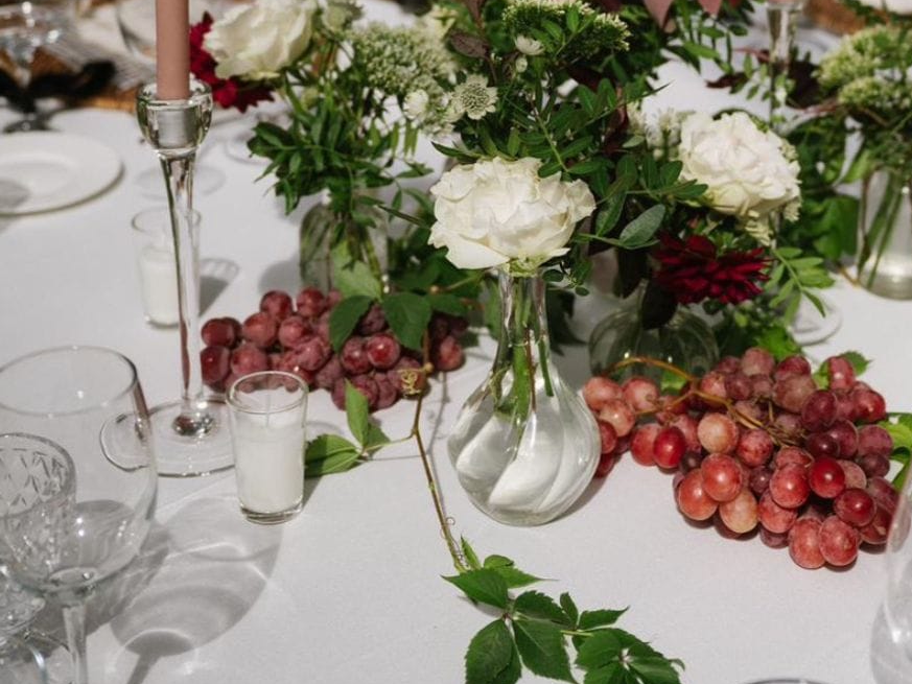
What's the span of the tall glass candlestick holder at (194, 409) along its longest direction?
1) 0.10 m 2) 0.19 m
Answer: 2
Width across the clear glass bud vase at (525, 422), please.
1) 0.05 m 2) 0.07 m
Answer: 2
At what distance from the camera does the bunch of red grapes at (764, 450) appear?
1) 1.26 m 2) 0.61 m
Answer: 1
